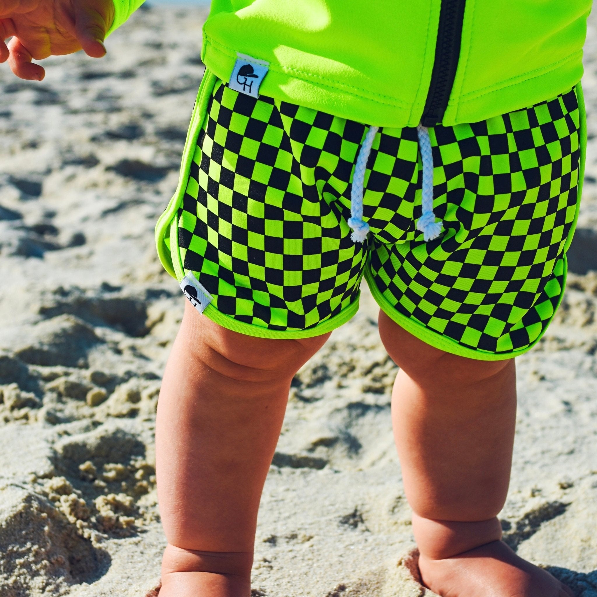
Measured from the camera, point (403, 41) is 57.0 centimeters away.
Going straight from the checkered swim shorts at (312, 255) to the fabric brand tag at (247, 75) covers 10.7 centimeters.
The depth of the checkered swim shorts is 61.2 centimeters.
Point (525, 339) and point (336, 101) sit about 19.4 centimeters from each other.
